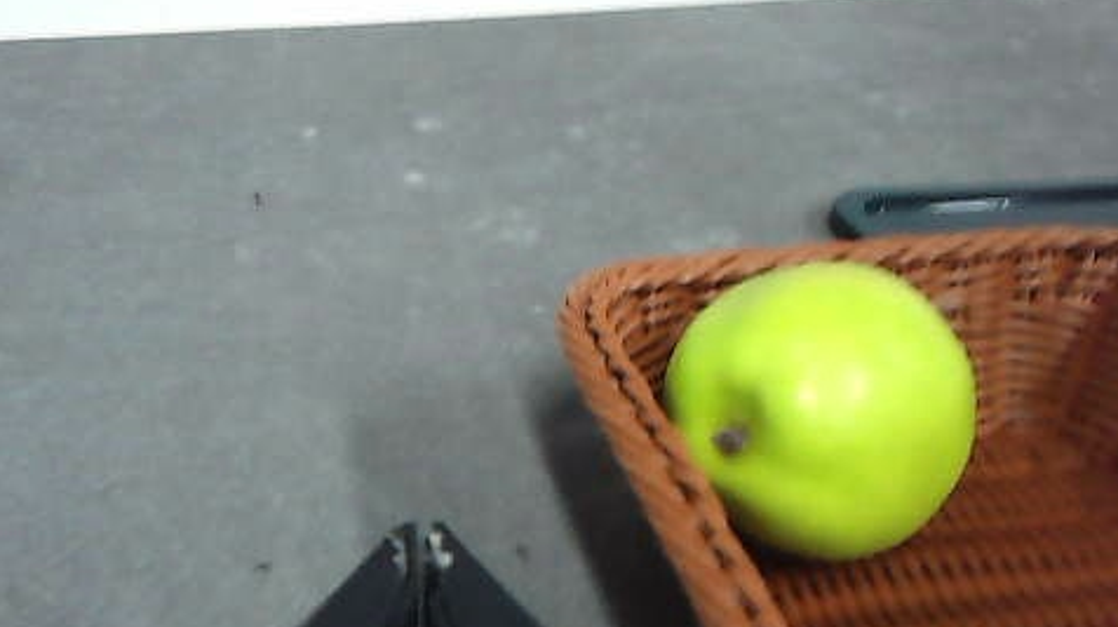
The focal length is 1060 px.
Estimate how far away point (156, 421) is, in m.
0.358
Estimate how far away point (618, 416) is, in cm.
25.1
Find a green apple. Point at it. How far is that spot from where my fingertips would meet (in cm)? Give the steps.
Where the fingertips would meet: pixel (421, 559), depth ≈ 13.3 cm
Green apple: pixel (825, 402), depth ≈ 24.2 cm
Ahead = object depth - fingertip depth = 24.2 - 13.3 = 10.9 cm
Right of the fingertips ≈ 9.1 cm
Down from the fingertips ≈ -1.4 cm
Straight-line distance = √(ahead² + right² + down²) = √(10.9² + 9.1² + (-1.4)²) = 14.3 cm
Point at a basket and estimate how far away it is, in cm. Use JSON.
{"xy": [687, 508], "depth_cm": 22.3}
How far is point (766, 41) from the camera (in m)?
0.700
